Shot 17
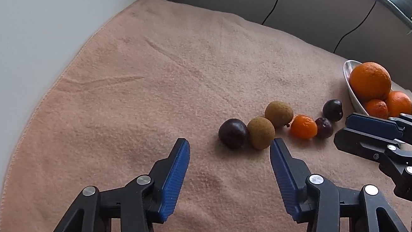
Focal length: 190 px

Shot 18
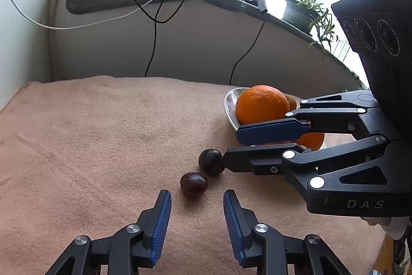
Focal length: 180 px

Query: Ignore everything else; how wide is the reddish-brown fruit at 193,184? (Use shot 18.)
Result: 1.0 in
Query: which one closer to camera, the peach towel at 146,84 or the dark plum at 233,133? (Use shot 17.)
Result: the dark plum
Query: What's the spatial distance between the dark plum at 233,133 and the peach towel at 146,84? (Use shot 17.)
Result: 3.8 in
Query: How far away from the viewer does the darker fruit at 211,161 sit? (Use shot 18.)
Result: 6.7 in
